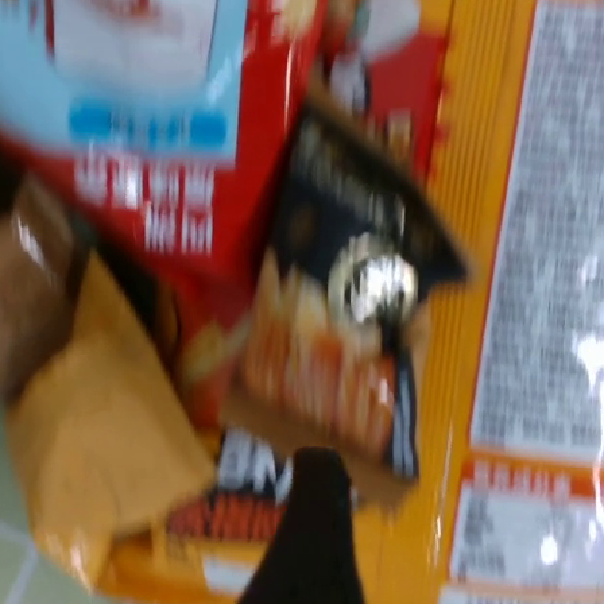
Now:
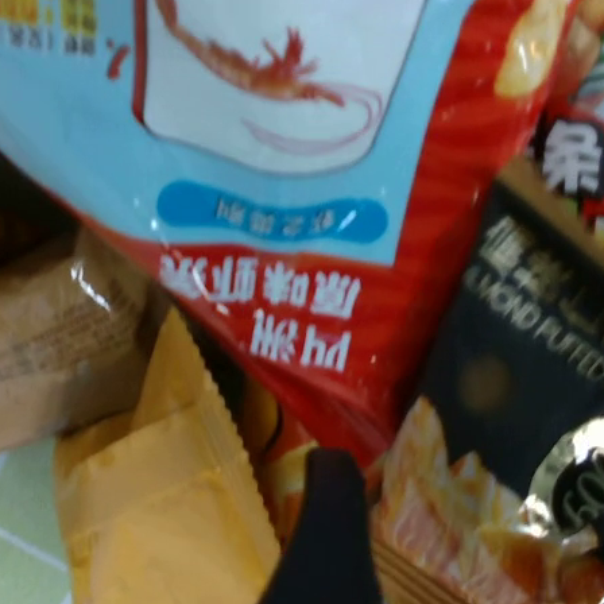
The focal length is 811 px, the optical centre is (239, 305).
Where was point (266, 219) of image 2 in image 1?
[143, 128]
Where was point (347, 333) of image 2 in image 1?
[209, 220]
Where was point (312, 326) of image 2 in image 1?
[185, 215]
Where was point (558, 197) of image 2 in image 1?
[341, 106]
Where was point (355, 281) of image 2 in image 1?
[210, 176]
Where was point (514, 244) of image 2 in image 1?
[314, 136]
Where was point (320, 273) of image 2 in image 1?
[186, 170]
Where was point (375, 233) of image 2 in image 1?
[220, 137]
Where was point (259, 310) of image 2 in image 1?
[147, 204]
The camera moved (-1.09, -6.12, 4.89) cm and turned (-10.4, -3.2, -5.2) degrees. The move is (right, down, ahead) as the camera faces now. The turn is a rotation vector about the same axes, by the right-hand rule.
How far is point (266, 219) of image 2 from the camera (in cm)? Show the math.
In image 1: (143, 128)
Lens distortion: small
Corrected for the turn = (143, 128) rotated by (10.4, 3.2, 5.2) degrees = (209, -40)
Disparity in y = -40 − 219 = -259 px
Pixels from centre = -40 − 305 = -345 px
Depth = (focal length × move down − pixels from centre × move ahead) ÷ disparity = (811 × (-6.12) − (-345) × 4.89) ÷ (-259) = (-4963.32 − (-1687.05)) ÷ (-259) = -3276.27 ÷ (-259) = 12.6 cm
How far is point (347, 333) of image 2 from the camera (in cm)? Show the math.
In image 1: (209, 220)
Lens distortion: small
Corrected for the turn = (209, 220) rotated by (10.4, 3.2, 5.2) degrees = (269, 66)
Disparity in y = 66 − 333 = -267 px
Pixels from centre = 66 − 305 = -239 px
Depth = (focal length × move down − pixels from centre × move ahead) ÷ disparity = (811 × (-6.12) − (-239) × 4.89) ÷ (-267) = (-4963.32 − (-1168.71)) ÷ (-267) = -3794.61 ÷ (-267) = 14.2 cm
